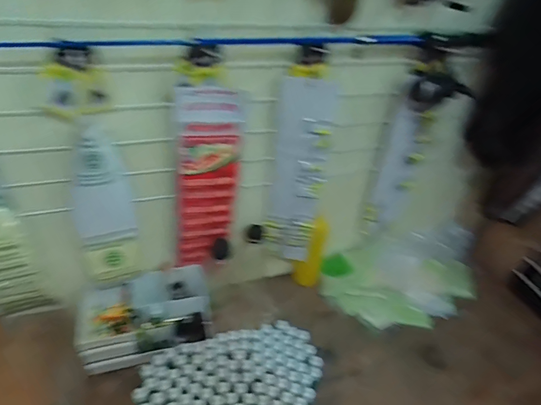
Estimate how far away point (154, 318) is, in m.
0.706
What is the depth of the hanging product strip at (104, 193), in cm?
65.6
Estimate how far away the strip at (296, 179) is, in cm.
75.0
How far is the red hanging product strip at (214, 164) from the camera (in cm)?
69.3
